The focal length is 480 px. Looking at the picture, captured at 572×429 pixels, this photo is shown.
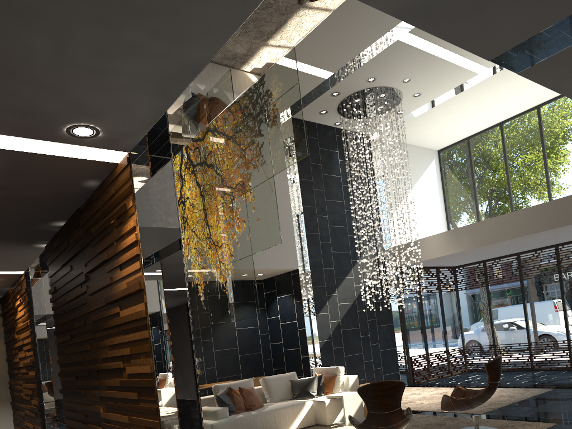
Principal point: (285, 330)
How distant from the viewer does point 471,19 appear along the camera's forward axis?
7.35ft

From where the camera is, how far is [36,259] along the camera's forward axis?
607 centimetres

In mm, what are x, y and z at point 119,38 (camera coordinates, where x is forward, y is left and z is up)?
(2074, 716, 1257)

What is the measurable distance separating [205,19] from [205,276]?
126 inches

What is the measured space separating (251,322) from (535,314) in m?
6.59

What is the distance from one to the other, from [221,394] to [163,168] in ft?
13.7

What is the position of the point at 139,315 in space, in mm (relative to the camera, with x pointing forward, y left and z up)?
(3252, 986, 97)

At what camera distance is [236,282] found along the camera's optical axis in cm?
463

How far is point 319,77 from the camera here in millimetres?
8486

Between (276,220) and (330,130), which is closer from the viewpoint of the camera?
(276,220)

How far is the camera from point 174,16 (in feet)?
6.50

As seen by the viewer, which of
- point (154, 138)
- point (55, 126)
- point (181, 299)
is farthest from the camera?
point (181, 299)

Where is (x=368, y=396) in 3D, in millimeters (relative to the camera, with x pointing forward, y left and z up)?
(4661, -803, -640)

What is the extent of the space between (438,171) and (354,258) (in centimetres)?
423

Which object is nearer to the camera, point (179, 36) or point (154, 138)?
point (179, 36)

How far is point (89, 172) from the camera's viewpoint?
11.5 feet

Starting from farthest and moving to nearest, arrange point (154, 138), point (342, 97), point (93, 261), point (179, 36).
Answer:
point (342, 97) → point (93, 261) → point (154, 138) → point (179, 36)

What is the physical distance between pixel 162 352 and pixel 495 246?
846 centimetres

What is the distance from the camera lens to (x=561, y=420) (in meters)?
6.07

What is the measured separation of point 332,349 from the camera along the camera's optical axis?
9.99 m

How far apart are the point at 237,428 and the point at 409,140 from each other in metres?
8.79

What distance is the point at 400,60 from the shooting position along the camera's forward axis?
8.26 meters
